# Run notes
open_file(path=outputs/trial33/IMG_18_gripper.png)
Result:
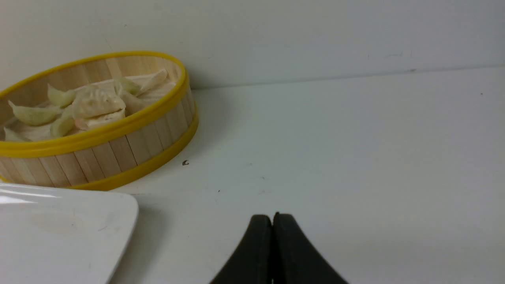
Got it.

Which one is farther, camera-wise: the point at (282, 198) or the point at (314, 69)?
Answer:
the point at (314, 69)
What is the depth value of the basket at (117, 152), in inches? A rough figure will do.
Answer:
about 15 inches
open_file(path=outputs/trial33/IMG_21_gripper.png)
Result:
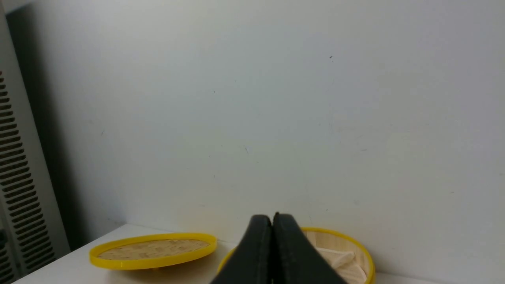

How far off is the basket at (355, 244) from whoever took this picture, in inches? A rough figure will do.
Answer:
about 25 inches
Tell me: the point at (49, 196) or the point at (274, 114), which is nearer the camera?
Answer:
the point at (274, 114)
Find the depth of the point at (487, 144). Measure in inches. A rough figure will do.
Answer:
about 20 inches
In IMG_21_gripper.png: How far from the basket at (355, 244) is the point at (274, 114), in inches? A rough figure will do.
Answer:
about 11 inches
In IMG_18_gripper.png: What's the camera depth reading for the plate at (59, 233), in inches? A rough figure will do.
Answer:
about 13 inches
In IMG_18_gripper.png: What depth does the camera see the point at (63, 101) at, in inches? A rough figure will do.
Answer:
about 20 inches
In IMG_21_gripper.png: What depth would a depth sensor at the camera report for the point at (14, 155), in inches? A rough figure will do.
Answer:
about 38 inches
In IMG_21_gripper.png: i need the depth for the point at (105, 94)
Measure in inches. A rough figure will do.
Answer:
about 36 inches
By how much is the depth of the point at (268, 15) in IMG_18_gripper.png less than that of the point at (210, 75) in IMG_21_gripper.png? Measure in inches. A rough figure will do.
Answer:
9 inches
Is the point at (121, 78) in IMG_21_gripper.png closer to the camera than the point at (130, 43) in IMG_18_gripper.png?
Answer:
nope
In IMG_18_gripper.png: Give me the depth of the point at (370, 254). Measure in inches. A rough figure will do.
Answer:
about 11 inches
